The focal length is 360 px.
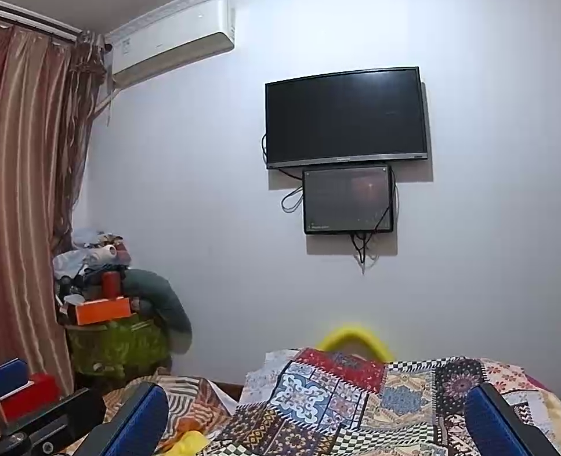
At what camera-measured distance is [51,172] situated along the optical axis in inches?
73.25

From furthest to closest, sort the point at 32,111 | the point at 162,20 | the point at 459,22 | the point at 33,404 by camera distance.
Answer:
the point at 162,20, the point at 32,111, the point at 459,22, the point at 33,404

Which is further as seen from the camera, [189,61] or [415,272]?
[189,61]

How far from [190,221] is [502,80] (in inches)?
67.82

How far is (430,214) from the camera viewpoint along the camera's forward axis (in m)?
1.47

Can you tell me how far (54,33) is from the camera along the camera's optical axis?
5.797 ft

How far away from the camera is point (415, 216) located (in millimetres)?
1494

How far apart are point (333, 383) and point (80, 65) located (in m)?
2.38

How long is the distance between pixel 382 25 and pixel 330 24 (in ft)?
0.85

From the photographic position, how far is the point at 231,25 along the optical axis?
179.5cm

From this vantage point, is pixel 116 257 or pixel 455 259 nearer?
pixel 455 259

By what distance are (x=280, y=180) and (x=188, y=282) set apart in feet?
2.43

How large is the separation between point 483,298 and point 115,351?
1740 millimetres

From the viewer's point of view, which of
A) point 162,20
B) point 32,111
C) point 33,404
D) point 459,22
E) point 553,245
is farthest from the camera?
point 162,20

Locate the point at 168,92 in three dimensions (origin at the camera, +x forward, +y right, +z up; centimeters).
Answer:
(198.0, -67.3, 82.7)

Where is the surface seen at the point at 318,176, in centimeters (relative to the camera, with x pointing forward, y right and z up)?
(158.2, 16.6, 23.3)

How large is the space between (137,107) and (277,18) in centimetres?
99.7

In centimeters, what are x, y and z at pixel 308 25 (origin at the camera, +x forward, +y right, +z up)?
(167.7, 12.2, 108.0)

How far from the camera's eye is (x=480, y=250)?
54.55 inches

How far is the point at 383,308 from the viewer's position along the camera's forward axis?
1538 millimetres

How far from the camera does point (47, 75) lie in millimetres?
1792

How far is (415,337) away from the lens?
1483 mm

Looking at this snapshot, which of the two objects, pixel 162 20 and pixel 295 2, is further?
pixel 162 20
